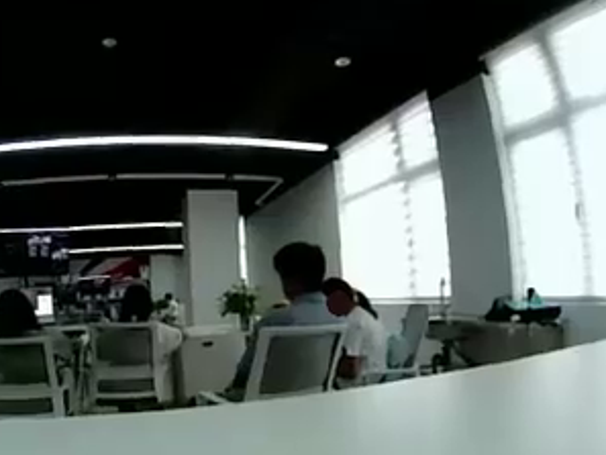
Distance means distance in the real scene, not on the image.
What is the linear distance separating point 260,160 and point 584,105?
401.0 cm

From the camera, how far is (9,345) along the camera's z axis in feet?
6.81

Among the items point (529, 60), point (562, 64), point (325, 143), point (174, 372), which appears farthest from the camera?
point (325, 143)

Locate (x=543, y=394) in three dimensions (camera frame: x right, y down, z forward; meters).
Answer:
(0.559, 0.346, 0.817)

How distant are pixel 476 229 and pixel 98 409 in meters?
3.03

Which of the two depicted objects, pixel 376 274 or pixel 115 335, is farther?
pixel 376 274

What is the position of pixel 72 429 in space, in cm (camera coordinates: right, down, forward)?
(-44.6, 38.0, 68.3)

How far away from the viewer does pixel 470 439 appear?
0.59m

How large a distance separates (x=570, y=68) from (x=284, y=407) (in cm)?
277.4

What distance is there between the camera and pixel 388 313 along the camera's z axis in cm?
409.1

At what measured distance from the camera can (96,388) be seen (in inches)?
98.70

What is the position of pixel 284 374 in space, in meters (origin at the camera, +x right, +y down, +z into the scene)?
(-0.074, 0.624, 1.766)

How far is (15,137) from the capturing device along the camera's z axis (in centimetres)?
386.1

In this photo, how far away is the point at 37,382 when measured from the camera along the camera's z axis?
209.7 cm

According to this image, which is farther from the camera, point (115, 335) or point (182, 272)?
point (182, 272)

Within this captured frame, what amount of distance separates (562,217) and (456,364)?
1260 millimetres

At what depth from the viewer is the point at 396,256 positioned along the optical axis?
4.16 meters

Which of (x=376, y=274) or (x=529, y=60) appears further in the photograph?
(x=376, y=274)

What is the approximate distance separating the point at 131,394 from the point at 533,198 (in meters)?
3.05

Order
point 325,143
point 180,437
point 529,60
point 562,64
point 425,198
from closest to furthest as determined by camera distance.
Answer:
point 180,437, point 562,64, point 529,60, point 425,198, point 325,143

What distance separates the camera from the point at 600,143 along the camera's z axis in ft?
7.07

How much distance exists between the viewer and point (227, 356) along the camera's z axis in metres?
3.09

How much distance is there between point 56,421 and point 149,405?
6.968ft
